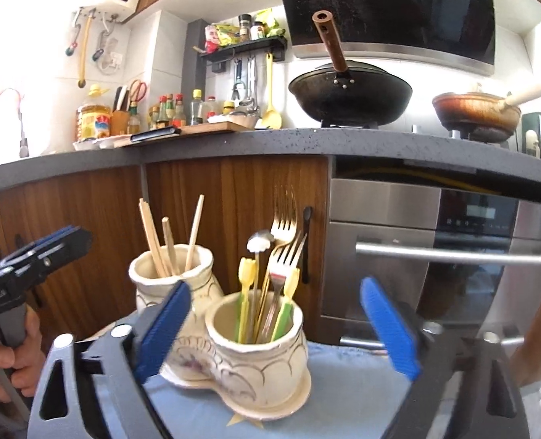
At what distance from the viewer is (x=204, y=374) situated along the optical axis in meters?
0.184

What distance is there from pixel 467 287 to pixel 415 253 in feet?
0.585

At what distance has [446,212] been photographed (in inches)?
12.75

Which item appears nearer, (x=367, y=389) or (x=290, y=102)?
(x=367, y=389)

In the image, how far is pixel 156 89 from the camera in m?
0.849

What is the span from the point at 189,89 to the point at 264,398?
120.6 centimetres

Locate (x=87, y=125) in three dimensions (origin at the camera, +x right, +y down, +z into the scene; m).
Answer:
(-0.714, -0.361, 0.652)

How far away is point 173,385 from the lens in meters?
0.205

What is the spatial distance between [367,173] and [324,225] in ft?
0.411

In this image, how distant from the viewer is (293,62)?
85.7 cm

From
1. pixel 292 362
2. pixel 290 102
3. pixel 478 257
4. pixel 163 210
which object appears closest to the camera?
pixel 292 362

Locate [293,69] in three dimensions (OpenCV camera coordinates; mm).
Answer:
(95, -653, 867)

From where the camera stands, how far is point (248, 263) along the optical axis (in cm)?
21.1

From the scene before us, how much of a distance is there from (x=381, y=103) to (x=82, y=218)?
0.747 metres

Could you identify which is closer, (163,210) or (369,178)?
(369,178)

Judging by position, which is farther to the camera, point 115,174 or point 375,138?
point 115,174

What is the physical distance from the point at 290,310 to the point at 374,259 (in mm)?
266

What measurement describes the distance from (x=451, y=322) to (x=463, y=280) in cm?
10.9

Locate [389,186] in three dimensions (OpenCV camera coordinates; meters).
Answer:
(0.199, -0.055, 0.355)

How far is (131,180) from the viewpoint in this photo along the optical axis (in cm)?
52.4

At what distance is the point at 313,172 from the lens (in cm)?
39.9

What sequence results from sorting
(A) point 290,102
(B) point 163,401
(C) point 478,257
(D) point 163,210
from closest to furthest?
(B) point 163,401
(C) point 478,257
(D) point 163,210
(A) point 290,102

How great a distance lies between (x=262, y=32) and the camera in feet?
2.489
